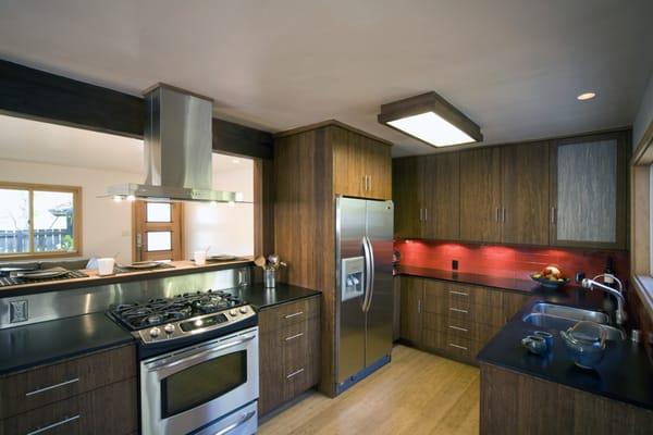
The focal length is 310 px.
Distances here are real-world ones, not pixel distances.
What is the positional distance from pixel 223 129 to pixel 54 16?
1.44 meters

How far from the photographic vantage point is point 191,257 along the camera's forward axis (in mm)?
7340

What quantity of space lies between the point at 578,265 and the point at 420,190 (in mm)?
1788

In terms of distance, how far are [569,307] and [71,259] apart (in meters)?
7.07

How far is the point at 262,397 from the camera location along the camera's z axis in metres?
2.32

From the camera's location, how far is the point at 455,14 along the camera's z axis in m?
1.24

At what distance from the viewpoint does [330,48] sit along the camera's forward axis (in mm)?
1507

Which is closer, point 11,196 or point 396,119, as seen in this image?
point 396,119

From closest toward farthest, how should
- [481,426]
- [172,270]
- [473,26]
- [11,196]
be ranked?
[473,26]
[481,426]
[172,270]
[11,196]

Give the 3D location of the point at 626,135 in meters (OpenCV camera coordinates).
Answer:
(2.63, -0.72, 2.74)

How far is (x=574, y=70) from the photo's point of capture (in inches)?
67.1

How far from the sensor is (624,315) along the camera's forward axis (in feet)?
6.91

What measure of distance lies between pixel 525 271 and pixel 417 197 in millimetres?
1451

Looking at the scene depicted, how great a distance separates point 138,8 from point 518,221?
11.6ft

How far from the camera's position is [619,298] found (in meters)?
2.07

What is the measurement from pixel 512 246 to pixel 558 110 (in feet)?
5.63

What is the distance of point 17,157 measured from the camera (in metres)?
5.01

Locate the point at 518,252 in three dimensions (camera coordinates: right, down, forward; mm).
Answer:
(2179, 401, 3541)

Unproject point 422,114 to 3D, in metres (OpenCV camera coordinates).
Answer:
(0.66, -0.70, 2.13)

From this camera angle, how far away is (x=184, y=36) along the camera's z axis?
1.41 meters

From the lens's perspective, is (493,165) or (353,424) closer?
(353,424)

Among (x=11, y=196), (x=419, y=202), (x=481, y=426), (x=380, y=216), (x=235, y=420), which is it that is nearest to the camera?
(x=481, y=426)
